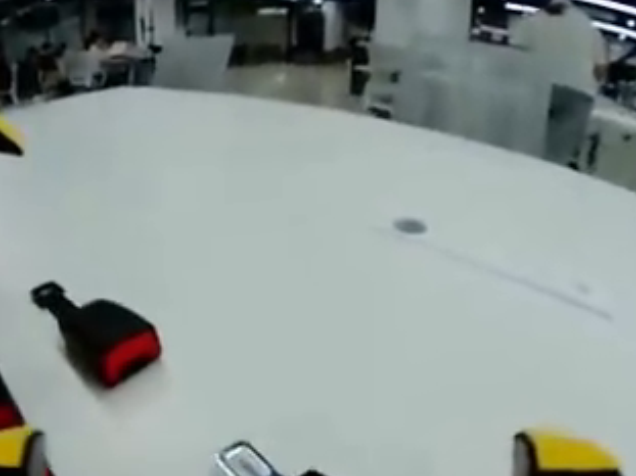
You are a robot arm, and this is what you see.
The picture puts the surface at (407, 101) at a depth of 129.0 cm.
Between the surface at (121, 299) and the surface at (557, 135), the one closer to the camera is the surface at (121, 299).
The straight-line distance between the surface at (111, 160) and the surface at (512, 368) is 70.0 cm.
